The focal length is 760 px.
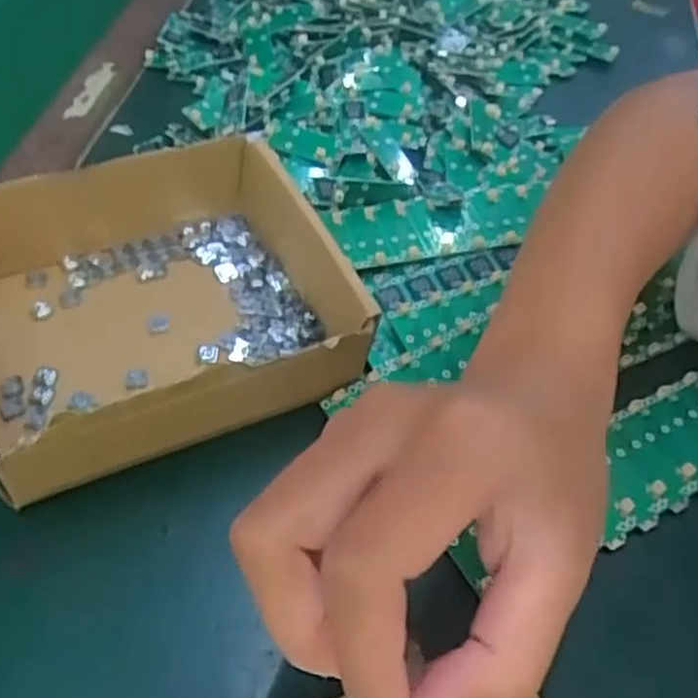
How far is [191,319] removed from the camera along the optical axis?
14.58 inches

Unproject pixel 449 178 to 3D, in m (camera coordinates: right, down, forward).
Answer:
(0.061, -0.103, 0.453)

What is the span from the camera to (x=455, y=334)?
1.207ft

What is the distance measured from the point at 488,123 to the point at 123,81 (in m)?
0.244

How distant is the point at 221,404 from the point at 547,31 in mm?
422

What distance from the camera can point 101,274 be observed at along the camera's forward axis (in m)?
0.385

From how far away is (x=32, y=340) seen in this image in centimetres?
35.6

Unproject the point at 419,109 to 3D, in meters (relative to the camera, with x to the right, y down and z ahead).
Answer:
(0.045, -0.155, 0.482)

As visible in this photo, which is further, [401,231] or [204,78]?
[204,78]

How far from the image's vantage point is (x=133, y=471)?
12.64 inches

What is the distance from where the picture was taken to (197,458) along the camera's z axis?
1.076 ft

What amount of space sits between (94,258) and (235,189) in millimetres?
84

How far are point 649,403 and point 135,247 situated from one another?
27.4cm

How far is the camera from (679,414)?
0.370 m

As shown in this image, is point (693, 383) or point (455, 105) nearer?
point (693, 383)

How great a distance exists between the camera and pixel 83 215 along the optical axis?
0.379 metres

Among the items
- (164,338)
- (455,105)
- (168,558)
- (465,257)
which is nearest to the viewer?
(168,558)

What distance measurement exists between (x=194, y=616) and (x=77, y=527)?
6.0 cm

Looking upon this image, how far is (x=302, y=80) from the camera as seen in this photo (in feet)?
1.621

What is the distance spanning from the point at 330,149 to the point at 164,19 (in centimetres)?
18.3

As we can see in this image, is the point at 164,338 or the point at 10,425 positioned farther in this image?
the point at 164,338

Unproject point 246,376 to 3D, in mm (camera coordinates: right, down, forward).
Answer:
(-41, 11, 304)

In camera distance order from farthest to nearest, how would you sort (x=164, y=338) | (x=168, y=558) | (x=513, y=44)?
1. (x=513, y=44)
2. (x=164, y=338)
3. (x=168, y=558)
